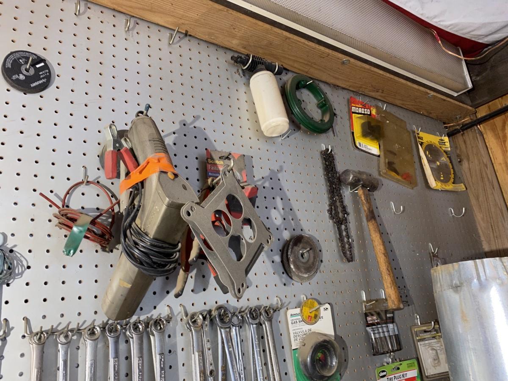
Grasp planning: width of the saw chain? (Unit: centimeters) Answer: approximately 4.2 cm
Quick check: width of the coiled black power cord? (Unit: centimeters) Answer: approximately 9.8 cm
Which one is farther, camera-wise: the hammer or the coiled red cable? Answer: the hammer
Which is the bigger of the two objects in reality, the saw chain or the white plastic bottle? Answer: the saw chain
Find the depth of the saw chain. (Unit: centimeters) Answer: approximately 128.4 cm
